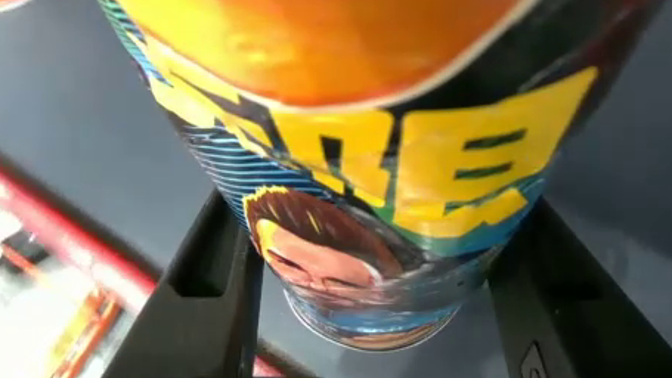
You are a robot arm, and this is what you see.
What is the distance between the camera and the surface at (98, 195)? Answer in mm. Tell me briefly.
In this image, the depth of the surface at (98, 195) is roughly 268 millimeters.
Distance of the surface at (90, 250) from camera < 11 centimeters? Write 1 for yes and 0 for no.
0
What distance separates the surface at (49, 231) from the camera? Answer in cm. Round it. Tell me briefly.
Looking through the camera, the surface at (49, 231) is about 26 centimeters away.
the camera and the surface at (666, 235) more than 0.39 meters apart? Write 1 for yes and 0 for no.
0
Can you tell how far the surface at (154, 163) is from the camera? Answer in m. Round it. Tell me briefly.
Along the camera's viewing axis, the surface at (154, 163) is 0.27 meters out.
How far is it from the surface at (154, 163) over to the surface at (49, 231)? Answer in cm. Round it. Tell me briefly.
The Euclidean distance from the surface at (154, 163) to the surface at (49, 231) measures 7 centimeters.
